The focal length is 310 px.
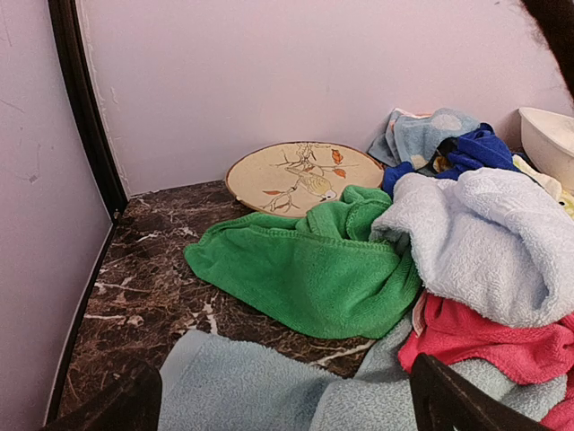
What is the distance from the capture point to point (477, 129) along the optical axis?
36.4 cm

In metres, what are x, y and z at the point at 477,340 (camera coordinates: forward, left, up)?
(0.148, -0.119, -0.074)

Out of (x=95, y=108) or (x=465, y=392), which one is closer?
(x=465, y=392)

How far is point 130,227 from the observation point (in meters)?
0.36

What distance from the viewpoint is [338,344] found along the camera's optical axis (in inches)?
8.27

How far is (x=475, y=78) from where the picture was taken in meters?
0.44

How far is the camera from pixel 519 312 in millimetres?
120

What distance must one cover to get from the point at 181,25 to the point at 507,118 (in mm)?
623

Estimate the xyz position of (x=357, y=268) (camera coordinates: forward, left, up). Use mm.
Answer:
(206, -54, -35)

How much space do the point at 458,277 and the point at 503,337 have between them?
0.157 ft

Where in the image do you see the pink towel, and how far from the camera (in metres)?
(484, 337), 0.143 metres

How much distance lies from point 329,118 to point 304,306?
1.074 ft

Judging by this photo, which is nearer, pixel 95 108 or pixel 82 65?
pixel 82 65

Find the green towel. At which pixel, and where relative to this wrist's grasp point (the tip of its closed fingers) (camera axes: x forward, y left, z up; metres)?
(305, 269), offset (0.124, -0.016, 0.016)

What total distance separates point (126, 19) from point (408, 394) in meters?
0.50

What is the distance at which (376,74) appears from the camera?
0.42m

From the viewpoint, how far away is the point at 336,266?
0.678ft

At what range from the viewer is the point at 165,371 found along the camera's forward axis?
0.18 m

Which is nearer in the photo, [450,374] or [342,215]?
[450,374]

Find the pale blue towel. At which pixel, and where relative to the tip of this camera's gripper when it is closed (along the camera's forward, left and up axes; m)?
(484, 233), offset (0.077, -0.132, 0.043)

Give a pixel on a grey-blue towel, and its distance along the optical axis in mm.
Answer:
[242,391], 161 mm
